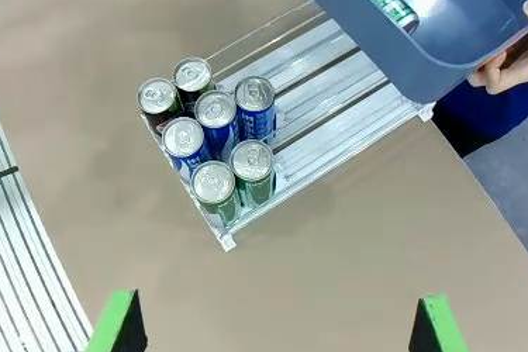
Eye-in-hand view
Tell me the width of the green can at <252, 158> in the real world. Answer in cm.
4.4 cm.
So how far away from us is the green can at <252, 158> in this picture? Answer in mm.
598 mm.
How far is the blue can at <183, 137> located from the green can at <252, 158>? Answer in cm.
8.8 cm.
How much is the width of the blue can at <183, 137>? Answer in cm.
4.6 cm.
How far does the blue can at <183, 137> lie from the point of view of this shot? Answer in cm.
60.6 cm.
